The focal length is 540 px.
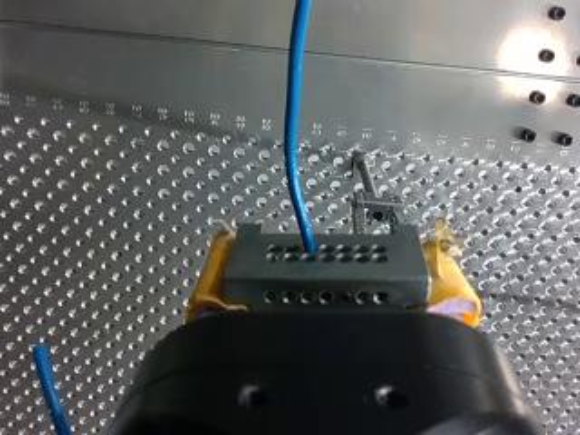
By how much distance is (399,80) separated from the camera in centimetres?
41.1

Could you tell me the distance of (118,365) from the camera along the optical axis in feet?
1.701

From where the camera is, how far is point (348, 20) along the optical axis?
0.397 meters

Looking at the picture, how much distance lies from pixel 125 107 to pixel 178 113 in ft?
0.131

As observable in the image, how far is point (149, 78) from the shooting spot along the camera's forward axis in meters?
0.420

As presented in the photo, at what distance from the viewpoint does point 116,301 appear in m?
0.493

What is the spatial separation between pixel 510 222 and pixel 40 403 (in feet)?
1.538

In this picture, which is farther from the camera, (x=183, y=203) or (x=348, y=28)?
(x=183, y=203)

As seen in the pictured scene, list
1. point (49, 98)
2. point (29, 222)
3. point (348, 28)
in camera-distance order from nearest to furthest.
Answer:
point (348, 28) < point (49, 98) < point (29, 222)

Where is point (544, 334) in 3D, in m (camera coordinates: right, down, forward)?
(0.234, 0.108, 0.487)

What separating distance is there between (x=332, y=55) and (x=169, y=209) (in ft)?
0.597

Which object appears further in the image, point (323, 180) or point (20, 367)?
point (20, 367)

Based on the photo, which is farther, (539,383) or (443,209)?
(539,383)

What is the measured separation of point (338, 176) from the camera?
1.446 ft

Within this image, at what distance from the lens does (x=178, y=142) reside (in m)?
0.437

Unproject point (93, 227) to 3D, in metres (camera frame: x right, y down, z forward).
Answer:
(-0.164, 0.008, 0.467)

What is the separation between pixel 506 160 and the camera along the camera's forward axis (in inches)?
16.91

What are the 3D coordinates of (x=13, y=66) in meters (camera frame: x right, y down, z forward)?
(-0.205, -0.113, 0.422)

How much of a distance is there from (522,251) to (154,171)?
0.317 meters

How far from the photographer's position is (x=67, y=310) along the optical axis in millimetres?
499

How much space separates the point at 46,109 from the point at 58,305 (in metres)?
0.174

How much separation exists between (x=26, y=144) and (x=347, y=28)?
0.871 ft

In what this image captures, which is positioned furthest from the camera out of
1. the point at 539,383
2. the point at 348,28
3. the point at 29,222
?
the point at 539,383
